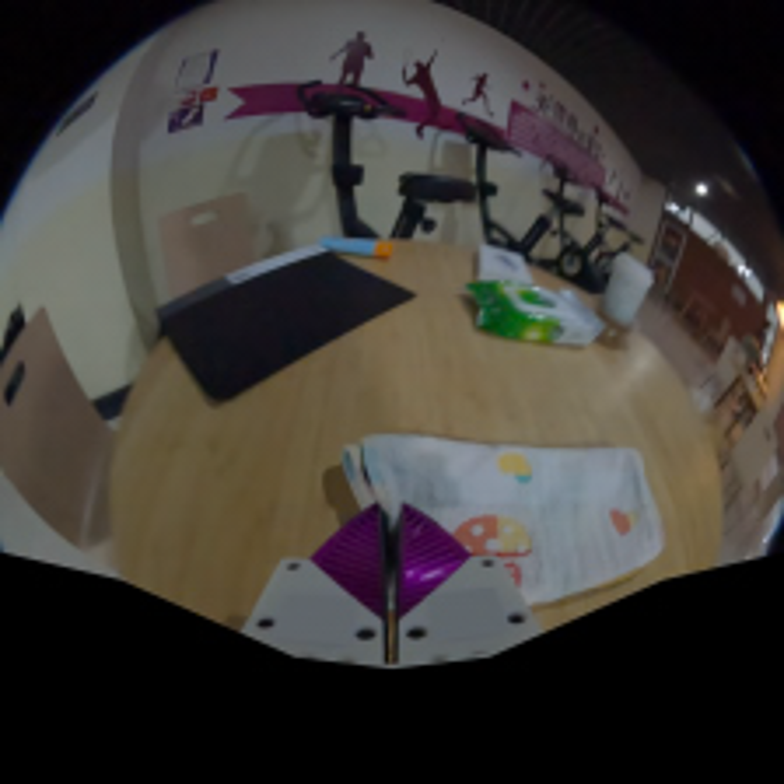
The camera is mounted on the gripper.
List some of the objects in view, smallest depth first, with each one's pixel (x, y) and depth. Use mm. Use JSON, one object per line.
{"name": "black mat", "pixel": [229, 334], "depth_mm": 324}
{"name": "white cup", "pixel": [631, 281], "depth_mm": 388}
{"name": "green wipes package", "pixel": [509, 309], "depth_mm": 393}
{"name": "wooden chair", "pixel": [208, 239], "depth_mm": 890}
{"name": "black exercise bike", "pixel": [561, 208], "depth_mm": 1372}

